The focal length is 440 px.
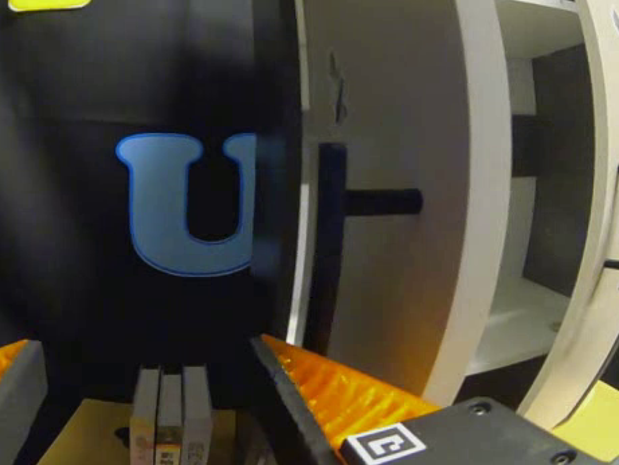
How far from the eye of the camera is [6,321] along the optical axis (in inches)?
27.42

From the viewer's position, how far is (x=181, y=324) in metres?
0.810

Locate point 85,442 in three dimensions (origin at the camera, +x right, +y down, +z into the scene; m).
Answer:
(-0.357, 0.481, 0.652)

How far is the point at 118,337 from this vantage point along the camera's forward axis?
0.784m

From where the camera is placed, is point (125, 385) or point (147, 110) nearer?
point (147, 110)

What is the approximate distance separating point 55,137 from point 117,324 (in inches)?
17.16

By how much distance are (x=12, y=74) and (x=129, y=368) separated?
72.5cm

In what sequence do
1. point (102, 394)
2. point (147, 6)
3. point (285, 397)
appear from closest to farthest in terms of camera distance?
point (285, 397) < point (147, 6) < point (102, 394)

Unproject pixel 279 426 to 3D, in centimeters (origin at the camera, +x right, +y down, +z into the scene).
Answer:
(-0.3, 6.5, 11.6)

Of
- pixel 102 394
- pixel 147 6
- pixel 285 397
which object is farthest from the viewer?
pixel 102 394

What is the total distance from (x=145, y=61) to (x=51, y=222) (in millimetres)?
396

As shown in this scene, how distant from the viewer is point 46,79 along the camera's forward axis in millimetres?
632

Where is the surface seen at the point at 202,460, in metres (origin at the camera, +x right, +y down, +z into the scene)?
(-0.106, 0.366, 0.514)

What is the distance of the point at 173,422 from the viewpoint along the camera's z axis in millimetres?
477

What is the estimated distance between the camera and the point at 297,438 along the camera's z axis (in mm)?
101

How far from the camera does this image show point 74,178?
2.260ft

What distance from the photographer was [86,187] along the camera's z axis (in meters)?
0.700

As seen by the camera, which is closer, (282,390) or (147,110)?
(282,390)

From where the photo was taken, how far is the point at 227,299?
820mm

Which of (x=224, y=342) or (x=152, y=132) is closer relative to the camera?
(x=152, y=132)

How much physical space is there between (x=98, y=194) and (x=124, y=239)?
109mm

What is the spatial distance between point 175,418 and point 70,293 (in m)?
0.407

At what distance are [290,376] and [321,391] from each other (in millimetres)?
13
